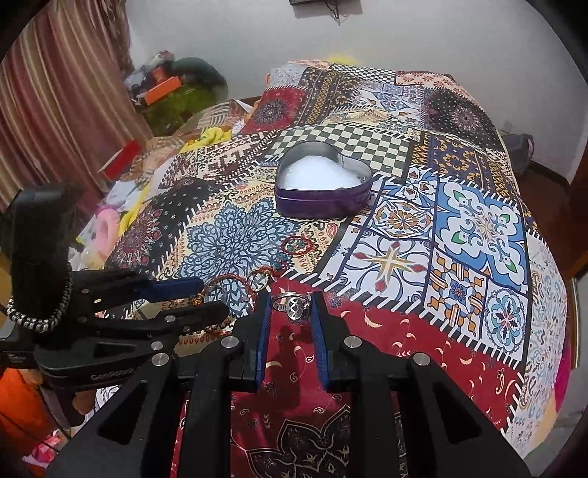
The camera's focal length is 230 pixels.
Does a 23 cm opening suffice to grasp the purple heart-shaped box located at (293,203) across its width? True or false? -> True
